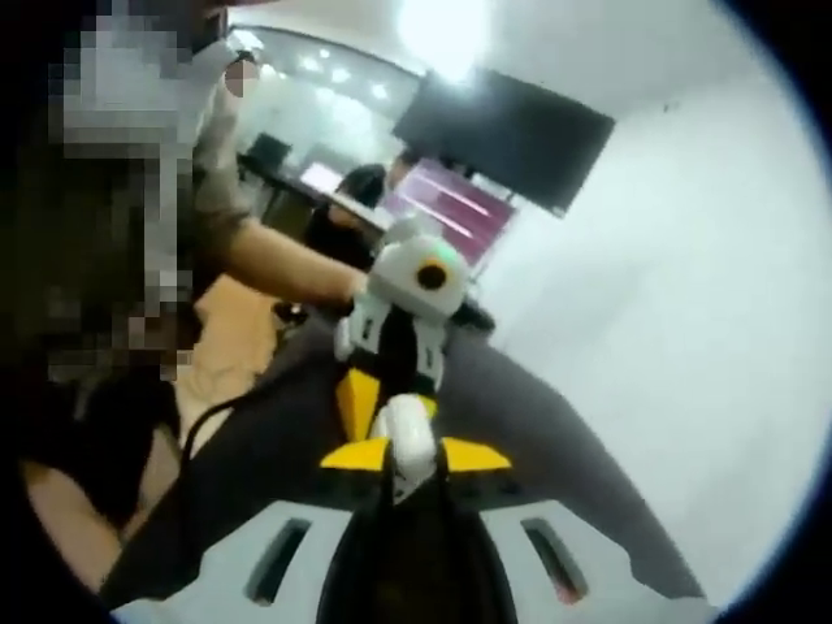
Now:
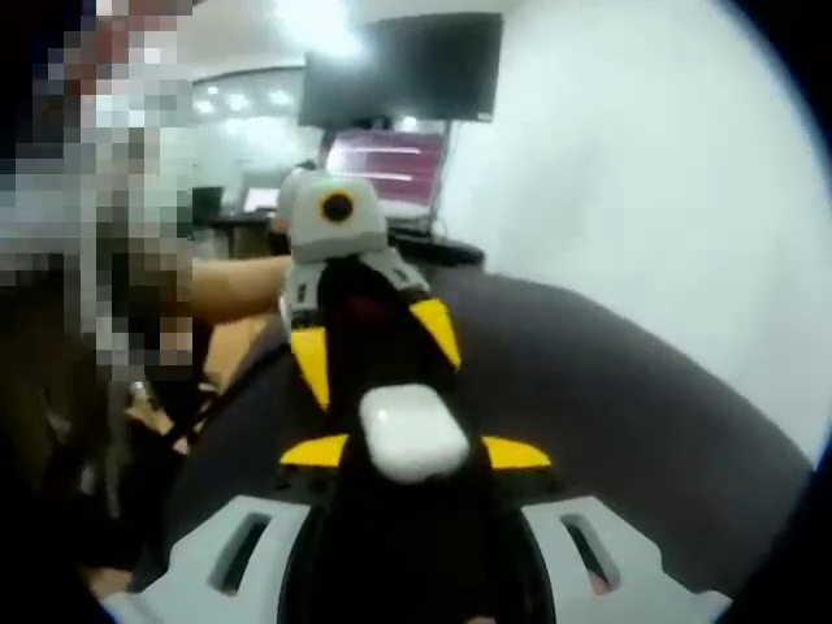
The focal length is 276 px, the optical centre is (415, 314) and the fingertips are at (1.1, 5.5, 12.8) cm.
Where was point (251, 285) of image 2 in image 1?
[304, 276]
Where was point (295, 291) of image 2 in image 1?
[362, 322]
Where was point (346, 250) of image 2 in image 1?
[411, 307]
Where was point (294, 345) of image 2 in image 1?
[352, 381]
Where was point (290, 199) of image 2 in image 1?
[392, 239]
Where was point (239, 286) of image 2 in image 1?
[291, 269]
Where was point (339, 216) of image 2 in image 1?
[430, 284]
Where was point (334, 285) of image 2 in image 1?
[389, 335]
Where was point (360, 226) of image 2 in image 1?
[439, 303]
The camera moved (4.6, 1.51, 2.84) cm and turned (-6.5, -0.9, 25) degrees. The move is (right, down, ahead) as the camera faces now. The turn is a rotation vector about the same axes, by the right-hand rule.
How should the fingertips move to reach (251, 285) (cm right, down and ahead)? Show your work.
Match in image 1: (304, 276)
Lens distortion: too large to triangulate
Depth by eye ≈ 26.6 cm
Right of the camera ≈ -18.1 cm
Down from the camera ≈ -3.2 cm
From the fingertips = (right, down, depth) − fingertips = (-18.1, -3.2, 26.6) − (1.1, 5.5, 12.8) = (-19.2, -8.7, 13.8) cm
If I closed now, would that point be between the fingertips? no
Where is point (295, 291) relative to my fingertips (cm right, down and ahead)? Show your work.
Match in image 1: (362, 322)
Lens distortion: too large to triangulate
Depth by eye ≈ 17.6 cm
Right of the camera ≈ -8.2 cm
Down from the camera ≈ -1.5 cm
From the fingertips = (right, down, depth) − fingertips = (-8.2, -1.5, 17.6) − (1.1, 5.5, 12.8) = (-9.3, -7.0, 4.8) cm
If I closed now, would that point be between the fingertips? no
